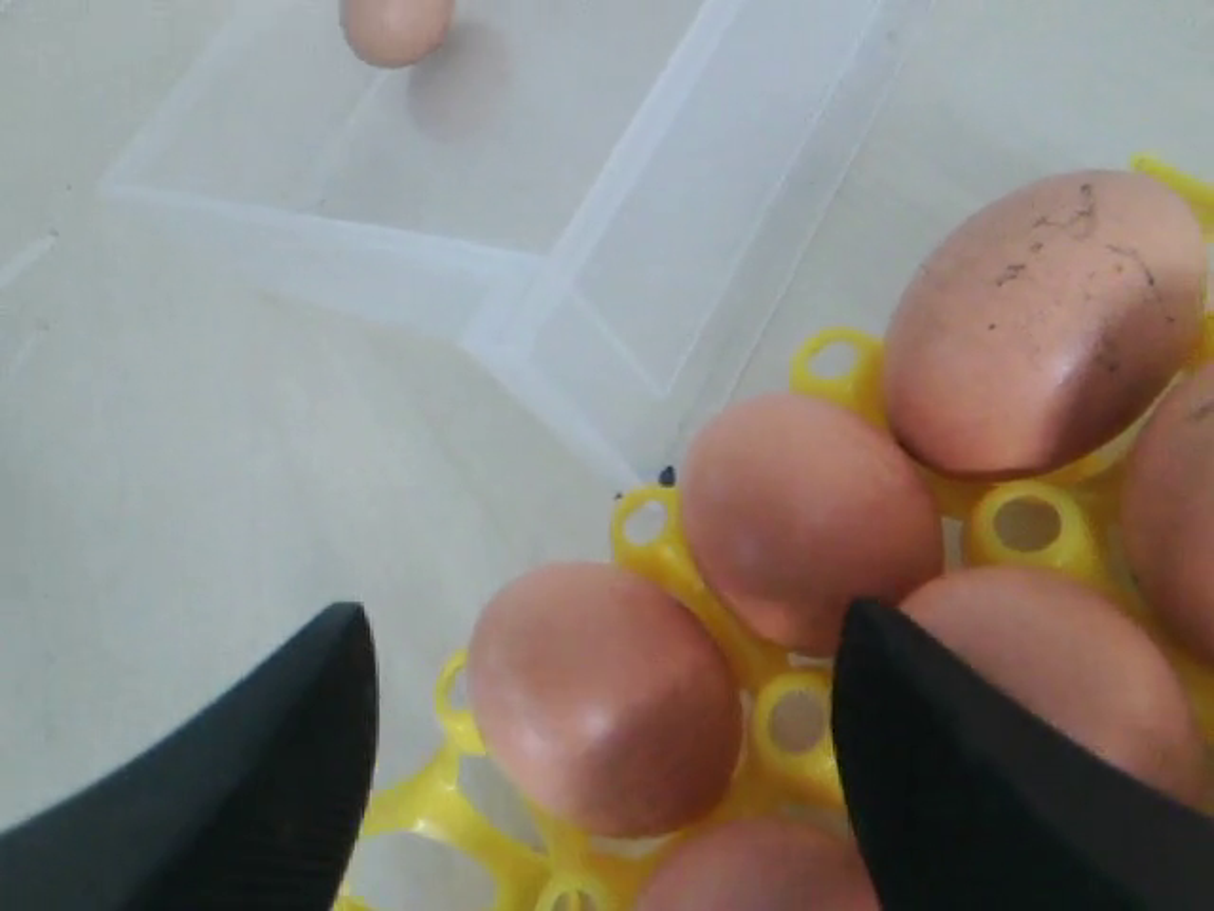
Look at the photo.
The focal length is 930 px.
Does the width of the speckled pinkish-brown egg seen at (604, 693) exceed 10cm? No.
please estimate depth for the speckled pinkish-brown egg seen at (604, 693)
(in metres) 0.150m.
